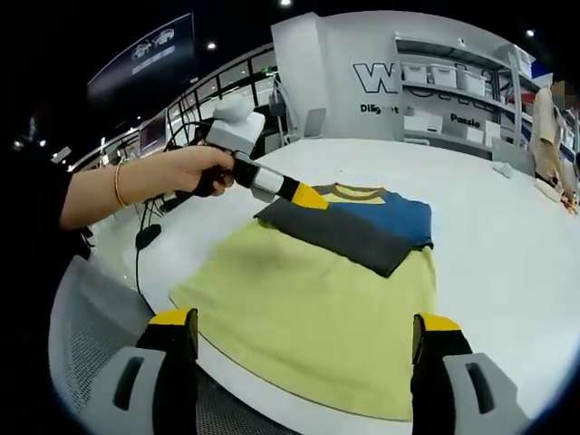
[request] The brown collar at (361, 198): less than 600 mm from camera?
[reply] yes
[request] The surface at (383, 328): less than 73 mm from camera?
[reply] no
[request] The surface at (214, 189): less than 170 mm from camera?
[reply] no
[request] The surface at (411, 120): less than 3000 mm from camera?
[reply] yes
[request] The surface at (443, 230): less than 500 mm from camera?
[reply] yes
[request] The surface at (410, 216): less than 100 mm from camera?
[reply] no
